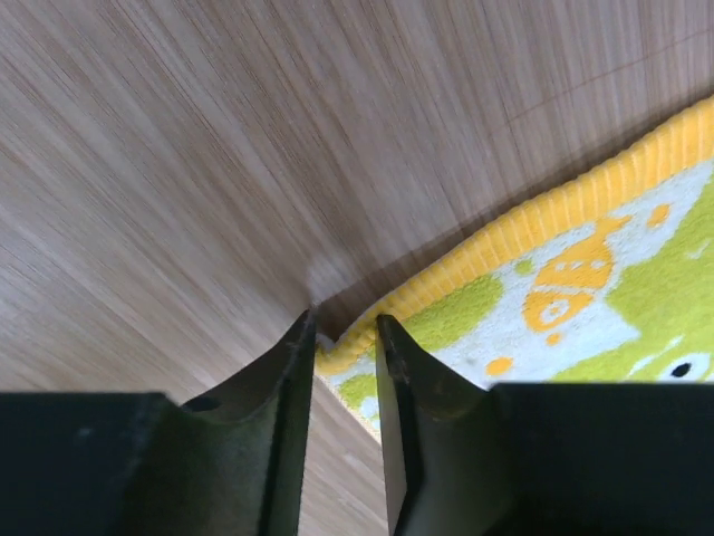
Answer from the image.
Estimate the true distance between point [29, 112] and point [686, 164]. No need to be exact. Don't use digits.

One hundred eighty-two millimetres.

What depth does the camera see point [29, 112] at? No need to be exact. Don't use digits.

One hundred three millimetres.

Find the distance between point [320, 179] and point [551, 409]. No need to be exact. Don't use digits.

One hundred millimetres.

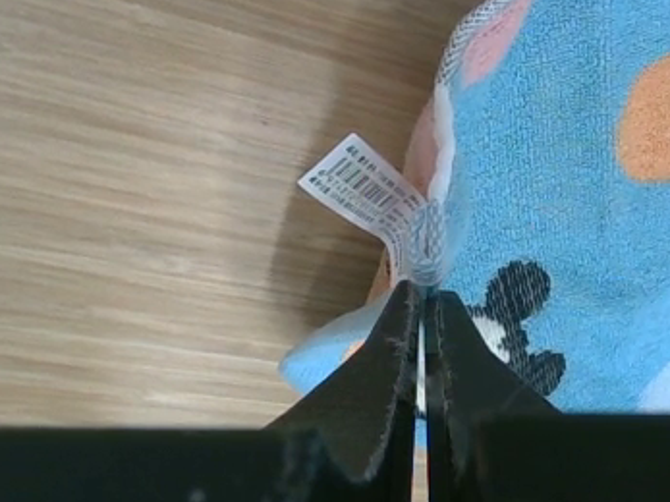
Estimate the true distance between point [584, 143] and point [358, 250]. No need to be exact. Don't use digits.

Seventy-five millimetres.

What depth does the camera see point [584, 143] at? No need to be exact. Don't use digits.

Two hundred seventeen millimetres.

Find the distance between point [663, 333] and point [580, 170]. No need to be exact. Don't use digits.

Eighty-one millimetres.

